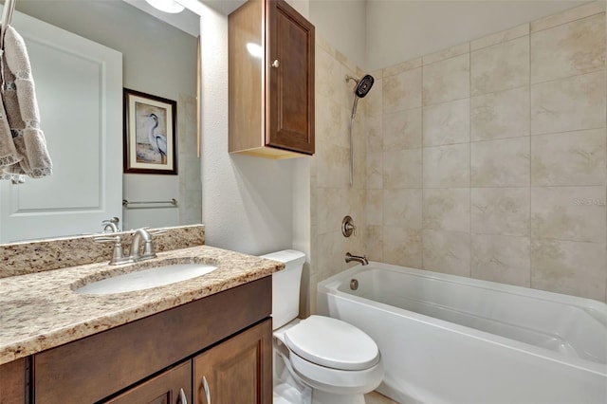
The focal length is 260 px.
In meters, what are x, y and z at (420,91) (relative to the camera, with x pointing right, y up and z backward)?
(0.93, 0.87, -2.04)

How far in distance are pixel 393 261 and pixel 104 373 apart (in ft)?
6.65

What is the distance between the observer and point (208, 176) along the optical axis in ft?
4.15

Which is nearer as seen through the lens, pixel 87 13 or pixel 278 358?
pixel 87 13

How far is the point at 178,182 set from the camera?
3.91 ft

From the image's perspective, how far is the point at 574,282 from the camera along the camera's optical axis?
1521 millimetres

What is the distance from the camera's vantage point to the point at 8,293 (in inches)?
25.1

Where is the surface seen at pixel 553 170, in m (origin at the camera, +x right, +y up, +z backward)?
(1.52, 0.19, -1.57)

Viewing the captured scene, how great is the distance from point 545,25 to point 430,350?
2036 millimetres

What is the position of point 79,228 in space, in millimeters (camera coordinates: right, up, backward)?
(-793, -92, -910)

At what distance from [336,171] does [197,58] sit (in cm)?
110

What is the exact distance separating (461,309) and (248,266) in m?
1.65

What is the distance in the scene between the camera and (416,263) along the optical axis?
2.06 metres

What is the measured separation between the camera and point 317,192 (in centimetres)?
171

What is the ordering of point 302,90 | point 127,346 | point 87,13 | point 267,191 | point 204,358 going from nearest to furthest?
point 127,346 < point 204,358 < point 87,13 < point 302,90 < point 267,191

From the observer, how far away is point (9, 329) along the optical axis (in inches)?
18.0

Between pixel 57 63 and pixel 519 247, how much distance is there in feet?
8.20

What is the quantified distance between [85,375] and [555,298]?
218 cm

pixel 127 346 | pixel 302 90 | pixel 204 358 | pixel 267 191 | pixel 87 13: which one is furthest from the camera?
pixel 267 191

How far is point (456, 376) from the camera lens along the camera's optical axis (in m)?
1.20

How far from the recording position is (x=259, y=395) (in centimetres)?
87

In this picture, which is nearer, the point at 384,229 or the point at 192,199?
the point at 192,199

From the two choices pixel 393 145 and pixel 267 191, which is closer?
pixel 267 191
